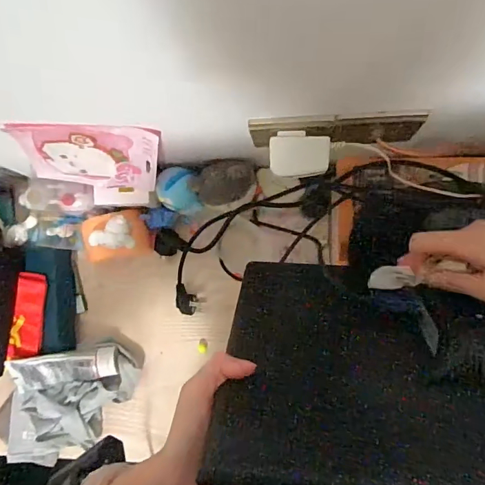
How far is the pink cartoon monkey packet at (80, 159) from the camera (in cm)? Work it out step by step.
Edge pixels: (0, 129), (161, 136)
Physical span ≈ 20.2 cm
Apparent span = √((161 - 0)² + (136 - 129)²) = 161 px
Focal length ≈ 430 px
Distance from the camera = focal length · physical span / apparent span = 430 · 20.2 / 161 = 54.0 cm
